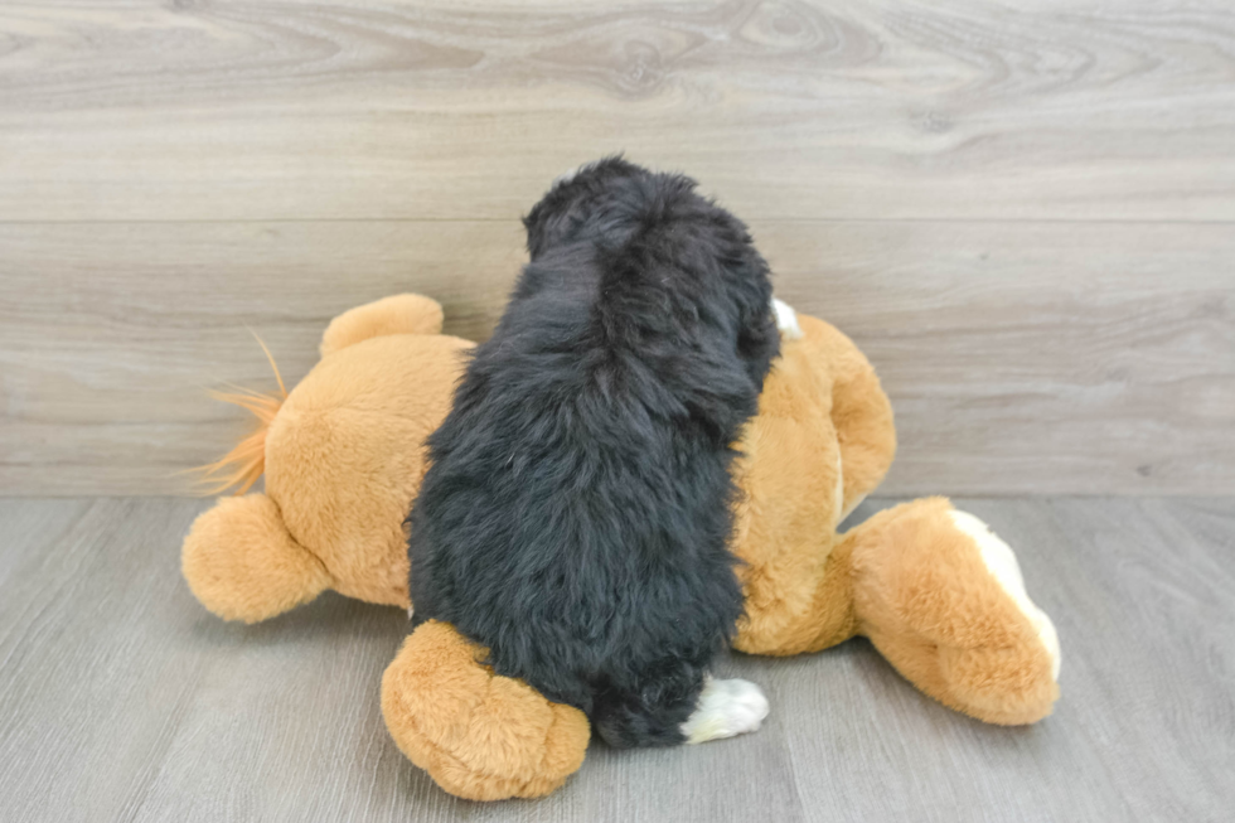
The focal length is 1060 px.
<question>Would a 70 cm slot accommodate the plush teddy bear widthwise? (yes/no)</question>
<answer>yes</answer>
<question>The plush teddy bear length (centimetres)? Just the number.</question>
<answer>43.0</answer>
